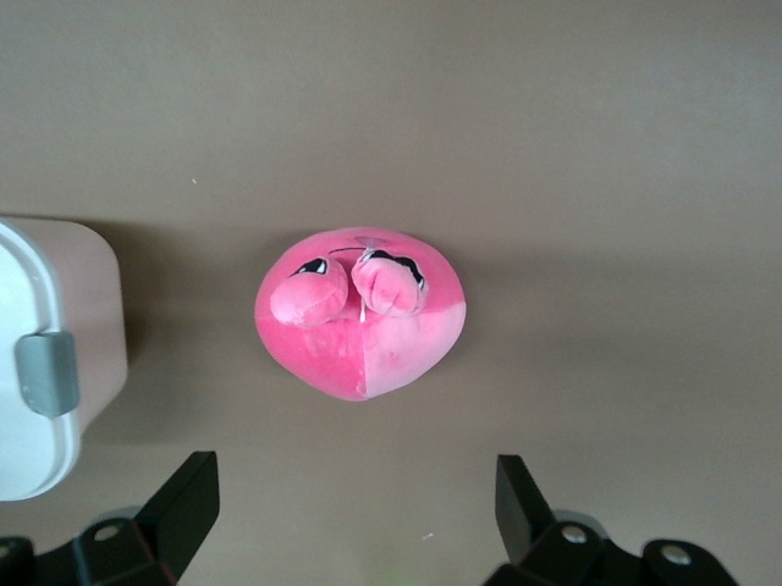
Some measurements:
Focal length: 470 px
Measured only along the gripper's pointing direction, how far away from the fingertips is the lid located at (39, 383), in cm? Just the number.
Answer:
18.7
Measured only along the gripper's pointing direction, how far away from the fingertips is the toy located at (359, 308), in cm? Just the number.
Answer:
19.3
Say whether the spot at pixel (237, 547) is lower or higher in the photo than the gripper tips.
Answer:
Lower.
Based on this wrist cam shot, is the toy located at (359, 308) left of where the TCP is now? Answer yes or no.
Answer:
Yes.
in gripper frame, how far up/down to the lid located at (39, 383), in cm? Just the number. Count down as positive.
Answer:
2.9
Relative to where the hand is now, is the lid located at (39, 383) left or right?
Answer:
left
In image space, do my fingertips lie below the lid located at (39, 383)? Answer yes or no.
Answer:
Yes.
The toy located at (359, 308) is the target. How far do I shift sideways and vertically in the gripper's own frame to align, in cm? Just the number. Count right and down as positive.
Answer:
[-1.3, -2.8]
